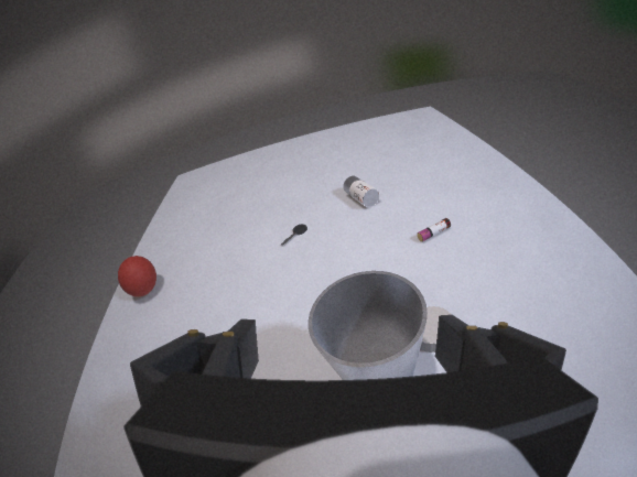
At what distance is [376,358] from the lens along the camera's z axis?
29.5 centimetres

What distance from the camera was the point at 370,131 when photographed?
2.493 ft

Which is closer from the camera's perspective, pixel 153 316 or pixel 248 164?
pixel 153 316

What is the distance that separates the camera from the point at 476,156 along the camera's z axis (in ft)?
1.805

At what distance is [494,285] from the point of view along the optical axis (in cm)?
32.4

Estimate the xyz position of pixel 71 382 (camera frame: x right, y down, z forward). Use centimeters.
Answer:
(-155.2, 90.8, 143.6)

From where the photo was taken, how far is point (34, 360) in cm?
164.0

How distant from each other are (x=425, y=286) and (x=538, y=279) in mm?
139

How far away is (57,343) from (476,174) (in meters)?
2.710

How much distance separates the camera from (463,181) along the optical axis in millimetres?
498

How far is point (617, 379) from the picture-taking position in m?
0.187

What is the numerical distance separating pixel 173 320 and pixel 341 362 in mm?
310

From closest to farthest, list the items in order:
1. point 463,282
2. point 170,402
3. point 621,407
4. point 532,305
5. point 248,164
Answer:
point 170,402 < point 621,407 < point 532,305 < point 463,282 < point 248,164

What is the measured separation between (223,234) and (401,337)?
1.262 ft

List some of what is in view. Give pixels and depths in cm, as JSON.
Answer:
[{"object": "battery", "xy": [433, 229], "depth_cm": 40.6}, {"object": "key", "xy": [295, 230], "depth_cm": 49.7}, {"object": "cup", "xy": [369, 325], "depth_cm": 27.9}, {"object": "ball", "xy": [137, 275], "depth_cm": 43.0}]

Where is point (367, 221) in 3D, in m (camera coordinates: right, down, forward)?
(0.074, -0.025, 0.476)

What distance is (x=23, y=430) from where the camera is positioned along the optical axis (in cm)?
115.4

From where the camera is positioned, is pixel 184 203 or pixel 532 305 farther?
pixel 184 203
